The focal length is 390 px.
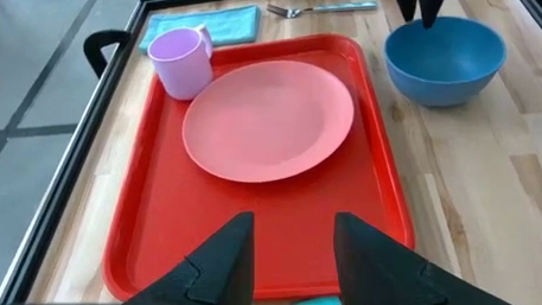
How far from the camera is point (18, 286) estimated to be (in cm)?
44.8

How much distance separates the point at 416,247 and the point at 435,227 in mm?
35

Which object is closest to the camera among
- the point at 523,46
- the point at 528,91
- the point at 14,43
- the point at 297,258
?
the point at 297,258

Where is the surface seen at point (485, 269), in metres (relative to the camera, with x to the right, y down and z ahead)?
(0.218, 0.120, 0.388)

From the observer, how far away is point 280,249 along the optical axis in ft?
1.427

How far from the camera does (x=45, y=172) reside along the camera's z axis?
1824 mm

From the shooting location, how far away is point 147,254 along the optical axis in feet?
1.496

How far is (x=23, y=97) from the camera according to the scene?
7.471ft

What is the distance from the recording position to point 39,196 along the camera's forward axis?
1726 mm

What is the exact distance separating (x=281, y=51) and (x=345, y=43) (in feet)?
0.363

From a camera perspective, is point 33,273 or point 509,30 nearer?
point 33,273

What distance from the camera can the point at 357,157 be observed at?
1.655 ft

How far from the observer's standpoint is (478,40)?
1.775ft

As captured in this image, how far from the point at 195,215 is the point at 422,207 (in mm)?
276

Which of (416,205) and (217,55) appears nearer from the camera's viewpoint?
(416,205)

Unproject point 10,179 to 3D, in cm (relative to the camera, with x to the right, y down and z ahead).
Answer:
(-127.5, 13.4, 183.4)

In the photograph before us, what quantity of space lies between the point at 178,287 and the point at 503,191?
47.6 cm

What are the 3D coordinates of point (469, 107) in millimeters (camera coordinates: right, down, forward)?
(274, -62, 535)

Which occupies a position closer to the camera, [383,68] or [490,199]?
[490,199]

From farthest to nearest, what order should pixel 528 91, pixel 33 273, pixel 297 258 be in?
pixel 528 91 → pixel 33 273 → pixel 297 258

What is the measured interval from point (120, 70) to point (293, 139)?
1.290ft

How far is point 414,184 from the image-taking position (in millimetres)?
468

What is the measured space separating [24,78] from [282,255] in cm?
260.8
